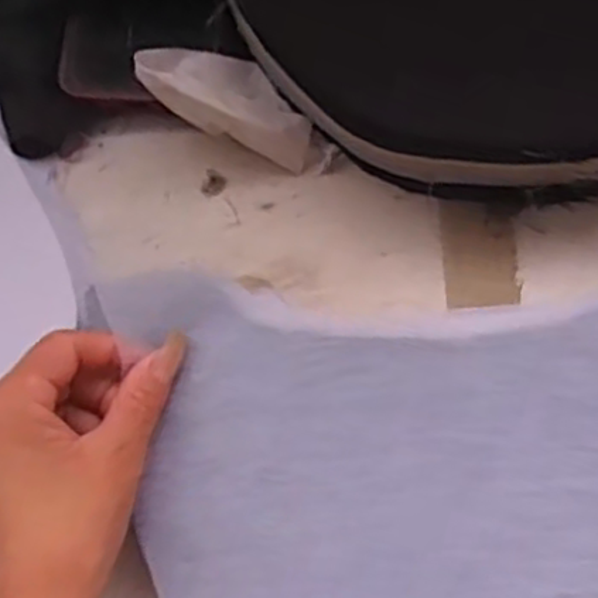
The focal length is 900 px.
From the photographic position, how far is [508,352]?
36.5cm

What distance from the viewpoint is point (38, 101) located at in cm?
48.7

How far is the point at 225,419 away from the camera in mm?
377

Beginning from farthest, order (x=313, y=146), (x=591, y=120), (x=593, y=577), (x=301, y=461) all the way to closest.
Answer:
(x=313, y=146) > (x=591, y=120) > (x=301, y=461) > (x=593, y=577)

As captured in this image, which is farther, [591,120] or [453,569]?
[591,120]

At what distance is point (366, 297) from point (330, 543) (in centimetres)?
12.9

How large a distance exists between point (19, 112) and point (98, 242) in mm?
78

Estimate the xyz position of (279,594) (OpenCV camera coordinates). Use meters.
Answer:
(-0.007, 0.114, 0.347)

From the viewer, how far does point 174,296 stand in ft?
1.30

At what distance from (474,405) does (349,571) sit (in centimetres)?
8.2

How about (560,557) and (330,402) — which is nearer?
(560,557)

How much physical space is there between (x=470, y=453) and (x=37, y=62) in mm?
301

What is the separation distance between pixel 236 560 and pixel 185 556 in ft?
0.07

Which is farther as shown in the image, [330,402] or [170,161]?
[170,161]

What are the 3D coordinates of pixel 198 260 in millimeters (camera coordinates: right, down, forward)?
(-48, -18, 459)

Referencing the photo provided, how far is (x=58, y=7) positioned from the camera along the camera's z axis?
484 millimetres

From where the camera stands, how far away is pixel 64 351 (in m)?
0.37

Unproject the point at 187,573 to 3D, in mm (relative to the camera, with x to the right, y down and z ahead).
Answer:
(-43, 108, 360)

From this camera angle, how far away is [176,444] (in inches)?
15.01

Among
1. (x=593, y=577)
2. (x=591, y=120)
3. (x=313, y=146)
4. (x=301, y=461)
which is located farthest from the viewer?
(x=313, y=146)

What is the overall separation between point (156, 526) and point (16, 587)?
0.06 metres

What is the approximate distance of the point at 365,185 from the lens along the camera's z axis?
0.46 metres

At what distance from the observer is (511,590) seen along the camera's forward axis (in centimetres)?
33.1
